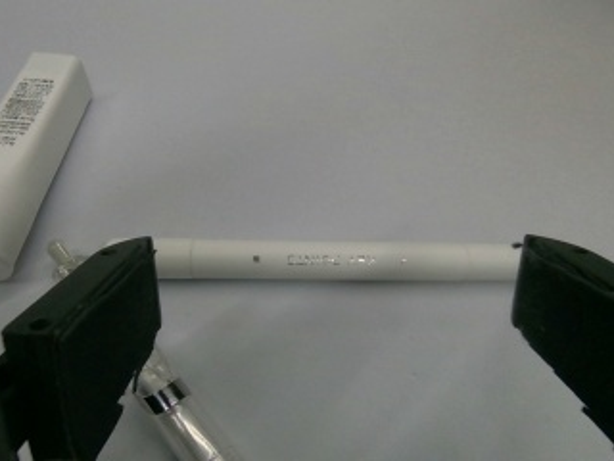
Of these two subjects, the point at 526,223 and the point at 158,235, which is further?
the point at 526,223

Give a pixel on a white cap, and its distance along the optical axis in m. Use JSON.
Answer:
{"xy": [0, 168], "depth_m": 0.124}

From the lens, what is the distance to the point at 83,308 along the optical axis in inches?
2.44

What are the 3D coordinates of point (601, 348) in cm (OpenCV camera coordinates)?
(4.7, 1.9, 6.8)

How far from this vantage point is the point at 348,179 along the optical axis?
167mm

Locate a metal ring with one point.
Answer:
(165, 396)

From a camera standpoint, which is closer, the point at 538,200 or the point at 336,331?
the point at 336,331

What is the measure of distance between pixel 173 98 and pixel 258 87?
0.038 meters

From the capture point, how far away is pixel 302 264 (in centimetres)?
13.7

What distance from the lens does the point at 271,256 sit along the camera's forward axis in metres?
0.135

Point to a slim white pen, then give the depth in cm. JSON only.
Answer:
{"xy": [336, 260], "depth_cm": 13.8}

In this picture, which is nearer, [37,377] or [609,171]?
[37,377]

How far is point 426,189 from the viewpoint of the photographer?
0.556ft

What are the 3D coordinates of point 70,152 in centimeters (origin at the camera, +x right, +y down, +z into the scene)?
(-9.2, -3.0, 15.7)

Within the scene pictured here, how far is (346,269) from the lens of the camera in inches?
5.40

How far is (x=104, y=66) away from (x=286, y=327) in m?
0.147

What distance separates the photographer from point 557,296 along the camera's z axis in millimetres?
76

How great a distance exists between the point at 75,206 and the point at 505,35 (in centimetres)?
24.0

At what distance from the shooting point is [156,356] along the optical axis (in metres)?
0.120

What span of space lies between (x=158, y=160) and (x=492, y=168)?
0.455 ft
